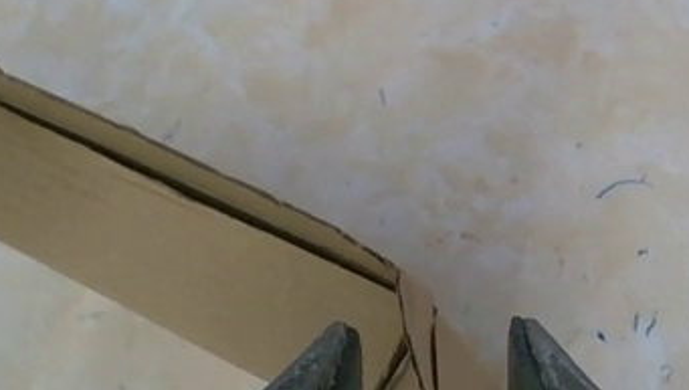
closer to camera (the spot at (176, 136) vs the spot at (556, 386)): The spot at (556, 386).
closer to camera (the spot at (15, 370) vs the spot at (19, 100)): The spot at (19, 100).
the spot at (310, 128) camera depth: 36.8 centimetres.
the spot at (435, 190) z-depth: 34.4 centimetres.
